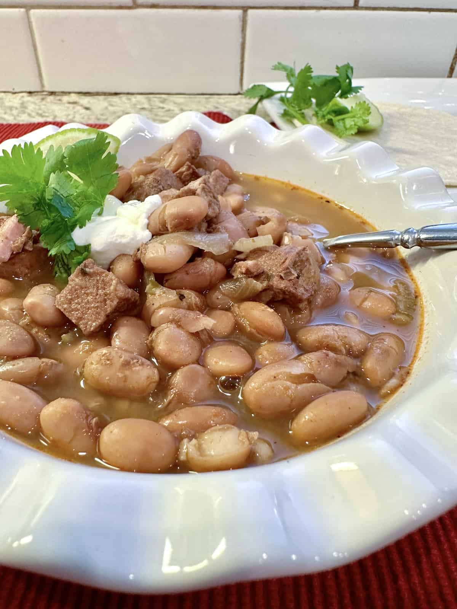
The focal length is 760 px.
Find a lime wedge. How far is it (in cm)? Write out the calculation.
Pixel: (75, 137)
Edges: (35, 144), (118, 138)
Size in the image = √((118 - 35)² + (144 - 138)²) = 83 px
True size ≈ 3.7 cm
Distance = focal length × true size / size in the image = 760 × 3.7 / 83 = 33.9 cm
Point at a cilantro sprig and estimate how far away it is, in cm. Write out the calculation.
Pixel: (317, 98)
Edges: (253, 85), (370, 111)
Size in the image = √((370 - 253)² + (111 - 85)²) = 120 px
True size ≈ 6.6 cm
Distance = focal length × true size / size in the image = 760 × 6.6 / 120 = 41.8 cm
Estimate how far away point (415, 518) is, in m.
0.208
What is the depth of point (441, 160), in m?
0.394
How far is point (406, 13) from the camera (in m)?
0.458
